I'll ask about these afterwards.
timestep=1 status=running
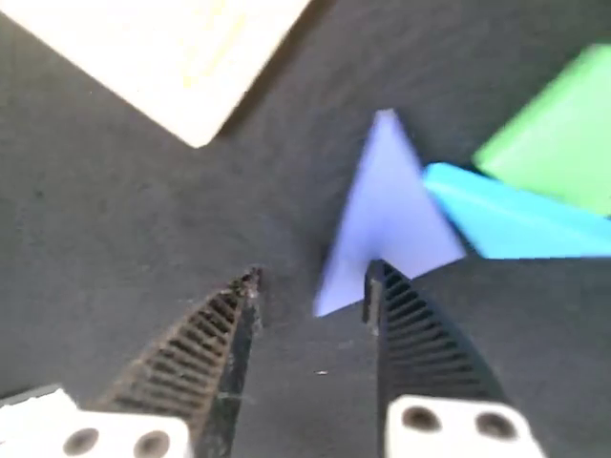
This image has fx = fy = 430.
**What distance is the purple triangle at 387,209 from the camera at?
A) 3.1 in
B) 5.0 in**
B

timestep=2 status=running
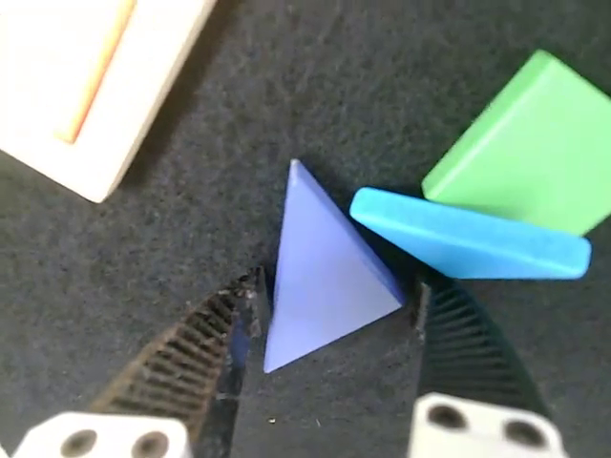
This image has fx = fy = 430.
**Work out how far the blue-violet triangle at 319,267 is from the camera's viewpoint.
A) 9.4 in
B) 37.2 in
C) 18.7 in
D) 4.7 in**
D

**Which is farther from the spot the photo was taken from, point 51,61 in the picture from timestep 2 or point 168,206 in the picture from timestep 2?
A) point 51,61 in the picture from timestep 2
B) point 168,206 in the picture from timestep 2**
B

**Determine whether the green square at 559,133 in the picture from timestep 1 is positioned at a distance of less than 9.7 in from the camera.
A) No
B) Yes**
B

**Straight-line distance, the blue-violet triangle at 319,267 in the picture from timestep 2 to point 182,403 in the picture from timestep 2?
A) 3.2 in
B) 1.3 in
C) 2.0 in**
C

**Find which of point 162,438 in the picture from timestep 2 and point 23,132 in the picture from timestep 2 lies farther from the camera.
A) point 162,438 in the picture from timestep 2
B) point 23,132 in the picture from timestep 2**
B

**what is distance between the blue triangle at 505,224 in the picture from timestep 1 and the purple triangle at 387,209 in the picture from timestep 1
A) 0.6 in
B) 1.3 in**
B

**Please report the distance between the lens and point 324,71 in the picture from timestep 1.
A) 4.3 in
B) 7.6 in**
A

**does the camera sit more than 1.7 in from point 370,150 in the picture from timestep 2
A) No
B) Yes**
B

